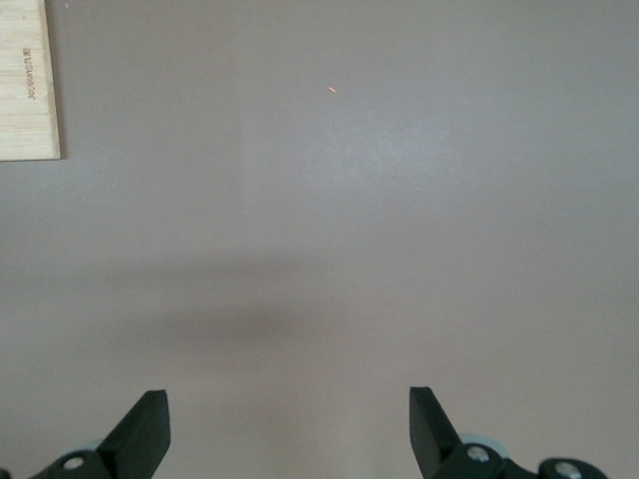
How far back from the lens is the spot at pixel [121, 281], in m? The spot at pixel [121, 281] sits about 0.636 m away.
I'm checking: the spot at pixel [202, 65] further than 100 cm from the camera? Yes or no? no
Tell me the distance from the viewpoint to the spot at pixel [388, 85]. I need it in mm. Roughly 606 mm.
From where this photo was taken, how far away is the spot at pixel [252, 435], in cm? Its depth is about 66.7 cm.
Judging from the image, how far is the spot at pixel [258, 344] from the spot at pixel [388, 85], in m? Close to 0.444 m.
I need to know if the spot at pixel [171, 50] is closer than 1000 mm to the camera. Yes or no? yes
